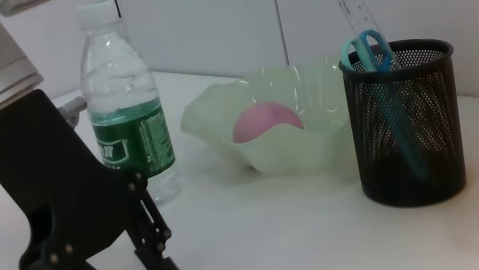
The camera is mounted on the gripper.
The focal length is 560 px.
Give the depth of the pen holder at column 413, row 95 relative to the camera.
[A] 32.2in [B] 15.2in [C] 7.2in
B
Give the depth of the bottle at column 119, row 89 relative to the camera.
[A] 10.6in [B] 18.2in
B
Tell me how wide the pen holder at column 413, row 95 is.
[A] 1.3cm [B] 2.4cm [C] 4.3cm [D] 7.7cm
D
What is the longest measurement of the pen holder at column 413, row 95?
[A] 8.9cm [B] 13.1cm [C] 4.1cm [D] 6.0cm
B
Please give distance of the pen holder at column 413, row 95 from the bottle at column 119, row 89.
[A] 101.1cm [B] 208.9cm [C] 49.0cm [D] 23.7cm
D
